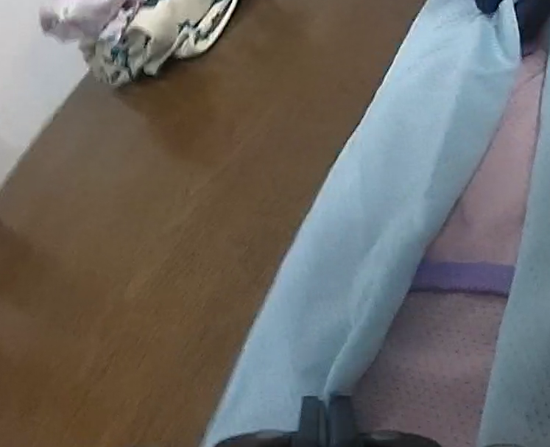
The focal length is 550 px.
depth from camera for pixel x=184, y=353 230 millimetres
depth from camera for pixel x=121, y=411 231 millimetres
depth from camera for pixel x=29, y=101 564 millimetres
